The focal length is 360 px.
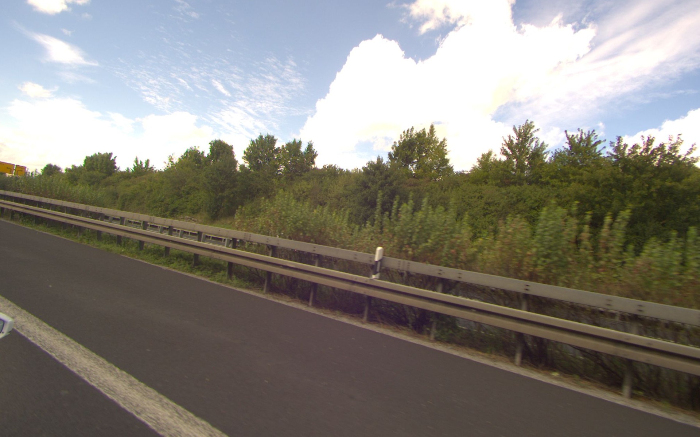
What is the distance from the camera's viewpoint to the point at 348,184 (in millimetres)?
38522

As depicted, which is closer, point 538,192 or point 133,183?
point 538,192

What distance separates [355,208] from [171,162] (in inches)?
1629

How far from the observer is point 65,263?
764cm

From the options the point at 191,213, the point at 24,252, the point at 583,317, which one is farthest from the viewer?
the point at 191,213

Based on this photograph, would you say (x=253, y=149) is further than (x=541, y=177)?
Yes

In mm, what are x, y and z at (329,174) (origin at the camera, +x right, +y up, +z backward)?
(-2595, 6063, -42432)

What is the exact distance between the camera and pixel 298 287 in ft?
28.1

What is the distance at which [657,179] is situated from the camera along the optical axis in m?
20.1

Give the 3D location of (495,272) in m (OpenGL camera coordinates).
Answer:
(2.30, -0.68, -5.76)

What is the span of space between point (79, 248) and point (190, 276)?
402 cm

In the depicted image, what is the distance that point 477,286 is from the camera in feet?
19.8

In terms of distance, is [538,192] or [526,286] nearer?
[526,286]

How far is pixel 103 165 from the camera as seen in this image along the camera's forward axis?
75.4 metres

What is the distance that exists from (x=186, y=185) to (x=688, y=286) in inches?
2155

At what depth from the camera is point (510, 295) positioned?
223 inches

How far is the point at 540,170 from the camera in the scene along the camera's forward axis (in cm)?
2903

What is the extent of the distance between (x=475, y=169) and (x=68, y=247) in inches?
1203

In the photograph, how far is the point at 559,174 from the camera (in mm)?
29284

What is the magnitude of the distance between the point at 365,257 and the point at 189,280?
381 cm

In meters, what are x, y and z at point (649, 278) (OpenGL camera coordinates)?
(4.32, -0.69, -5.21)

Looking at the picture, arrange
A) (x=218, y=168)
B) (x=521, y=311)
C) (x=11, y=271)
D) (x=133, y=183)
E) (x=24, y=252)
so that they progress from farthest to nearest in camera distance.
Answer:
(x=133, y=183) > (x=218, y=168) > (x=24, y=252) > (x=11, y=271) > (x=521, y=311)

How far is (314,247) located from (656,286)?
221 inches
